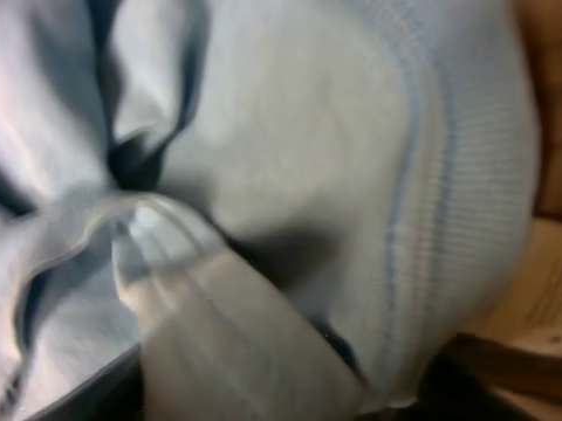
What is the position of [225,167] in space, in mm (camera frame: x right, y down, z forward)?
(-16, -12, 109)

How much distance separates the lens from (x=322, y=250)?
0.307 feet

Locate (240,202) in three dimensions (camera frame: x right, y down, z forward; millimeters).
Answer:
(-11, -2, 107)

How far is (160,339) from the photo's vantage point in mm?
77

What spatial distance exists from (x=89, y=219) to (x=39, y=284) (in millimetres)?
23

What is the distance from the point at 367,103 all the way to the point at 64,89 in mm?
72

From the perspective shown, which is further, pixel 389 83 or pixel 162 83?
pixel 162 83

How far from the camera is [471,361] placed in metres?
0.089

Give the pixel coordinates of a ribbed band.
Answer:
(417,176)

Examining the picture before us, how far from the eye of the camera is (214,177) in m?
0.112

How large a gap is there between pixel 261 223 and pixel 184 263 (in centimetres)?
2.3

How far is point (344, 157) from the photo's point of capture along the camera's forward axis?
0.086 metres

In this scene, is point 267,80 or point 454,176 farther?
point 267,80

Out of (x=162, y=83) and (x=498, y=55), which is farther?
(x=162, y=83)

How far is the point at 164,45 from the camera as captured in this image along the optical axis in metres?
0.094

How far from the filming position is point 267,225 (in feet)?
0.335

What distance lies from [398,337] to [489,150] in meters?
0.040

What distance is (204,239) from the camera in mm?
104
